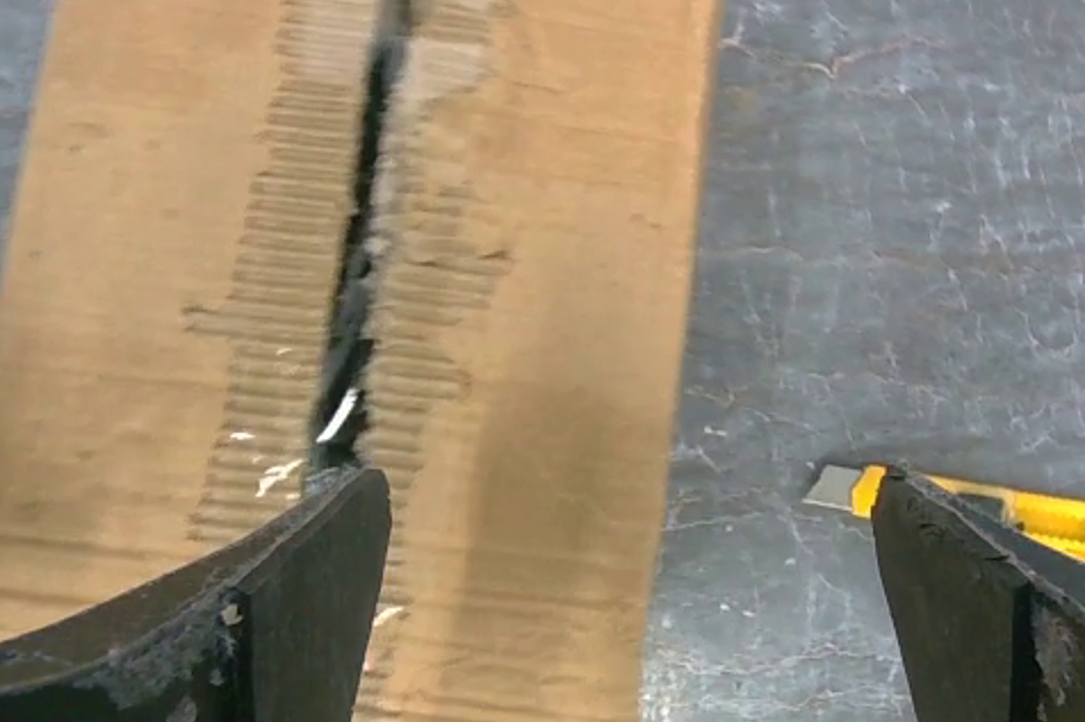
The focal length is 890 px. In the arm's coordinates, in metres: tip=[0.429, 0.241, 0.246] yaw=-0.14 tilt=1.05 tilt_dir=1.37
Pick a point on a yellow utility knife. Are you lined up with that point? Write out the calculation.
Yellow utility knife: pixel (1074, 527)
Spot straight below the gripper: (608, 505)
Error right in the image ≈ 0.218 m
Error up in the image ≈ -0.006 m
Image right, in the arm's axes = (cos(yaw), sin(yaw)) = (cos(-0.14), sin(-0.14)) = (0.990, -0.140)
Image up, in the arm's axes = (-sin(yaw), cos(yaw)) = (0.140, 0.990)
Move = error right · image right + error up · image up = 0.218 · (0.990, -0.140) + (-0.006) · (0.140, 0.990) = (0.215, -0.036) m
Target = tip + move = (0.429, 0.241) + (0.215, -0.036) = (0.644, 0.205) m
Distance to move = √(0.215² + (-0.036)²) = 0.218 m
Lined up (within 0.02 m)? 0.218 ≥ 0.02, so no
